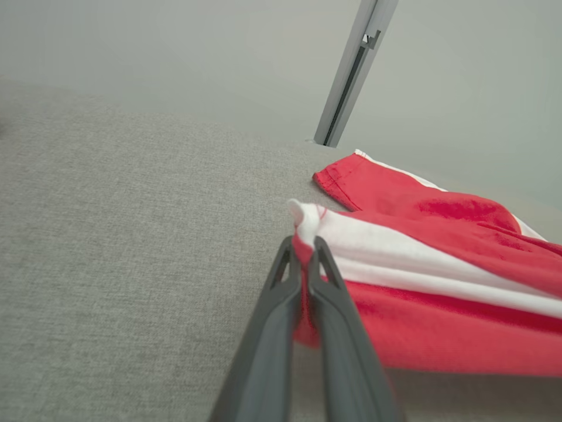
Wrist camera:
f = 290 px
The camera sees the spot at (479, 142) at a depth of 0.722 m.
The photo places the spot at (77, 360) at a depth of 0.128 m.
As for the spot at (219, 374) and the spot at (398, 268), the farther away is the spot at (219, 374).
